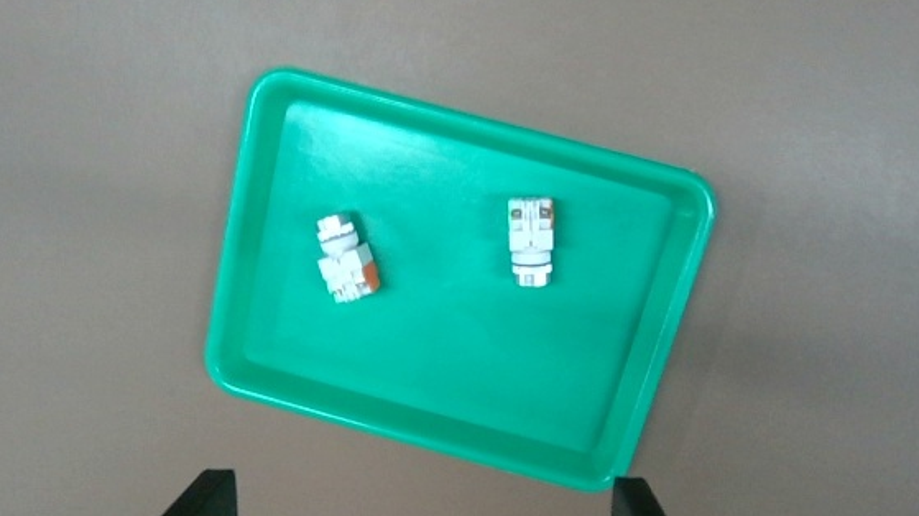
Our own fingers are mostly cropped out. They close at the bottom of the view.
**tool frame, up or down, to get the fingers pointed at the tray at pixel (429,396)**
Down

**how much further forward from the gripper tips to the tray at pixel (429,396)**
Roughly 341 millimeters

